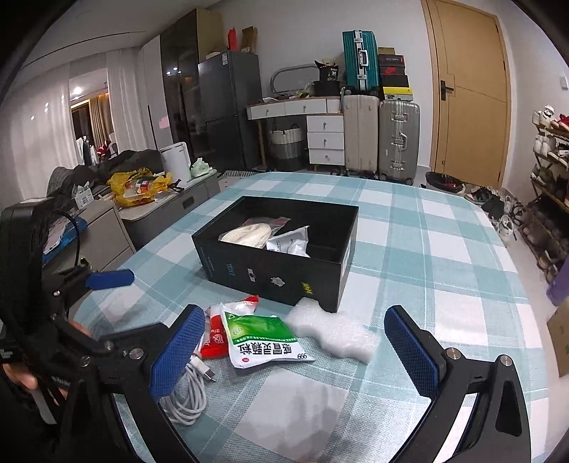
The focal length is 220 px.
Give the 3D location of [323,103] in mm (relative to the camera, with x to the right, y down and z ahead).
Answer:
(241, -1242, 1594)

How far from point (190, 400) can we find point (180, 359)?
0.13 m

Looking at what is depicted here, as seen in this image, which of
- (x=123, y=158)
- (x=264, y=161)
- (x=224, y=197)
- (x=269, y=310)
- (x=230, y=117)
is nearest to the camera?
(x=269, y=310)

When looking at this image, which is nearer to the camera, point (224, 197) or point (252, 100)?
point (224, 197)

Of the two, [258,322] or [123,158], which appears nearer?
[258,322]

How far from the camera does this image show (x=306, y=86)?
1.57 meters

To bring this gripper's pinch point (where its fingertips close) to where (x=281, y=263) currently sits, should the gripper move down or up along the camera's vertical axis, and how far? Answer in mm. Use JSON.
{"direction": "up", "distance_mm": 21}

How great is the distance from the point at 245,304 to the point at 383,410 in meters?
0.17

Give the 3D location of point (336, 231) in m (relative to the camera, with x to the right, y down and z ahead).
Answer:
(0.057, -0.020, 0.297)

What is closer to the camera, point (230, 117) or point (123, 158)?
point (123, 158)

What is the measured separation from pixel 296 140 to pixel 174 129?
189.3 cm

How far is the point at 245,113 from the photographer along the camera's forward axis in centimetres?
196.9

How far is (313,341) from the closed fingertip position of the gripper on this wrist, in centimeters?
9.4

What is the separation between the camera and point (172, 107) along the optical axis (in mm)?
2196

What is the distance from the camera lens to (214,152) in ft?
7.56

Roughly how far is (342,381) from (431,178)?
1245mm

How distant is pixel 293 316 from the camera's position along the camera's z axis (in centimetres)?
20.3

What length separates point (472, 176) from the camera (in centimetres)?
168.7

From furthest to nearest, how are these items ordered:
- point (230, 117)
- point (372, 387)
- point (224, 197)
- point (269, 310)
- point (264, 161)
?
point (264, 161)
point (230, 117)
point (224, 197)
point (269, 310)
point (372, 387)

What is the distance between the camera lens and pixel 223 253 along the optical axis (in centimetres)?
23.3

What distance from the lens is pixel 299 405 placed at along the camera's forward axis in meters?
0.15

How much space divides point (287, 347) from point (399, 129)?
5.994 ft

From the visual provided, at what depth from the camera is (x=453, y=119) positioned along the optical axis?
4.794ft

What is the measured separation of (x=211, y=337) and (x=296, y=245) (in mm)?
136

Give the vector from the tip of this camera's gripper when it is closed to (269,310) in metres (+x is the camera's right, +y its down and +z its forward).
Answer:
(-0.030, 0.035, 0.109)

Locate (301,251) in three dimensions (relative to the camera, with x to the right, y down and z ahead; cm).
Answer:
(0.7, 0.6, 24.7)

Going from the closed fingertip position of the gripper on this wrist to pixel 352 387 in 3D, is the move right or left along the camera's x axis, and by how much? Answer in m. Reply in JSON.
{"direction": "right", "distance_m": 0.049}
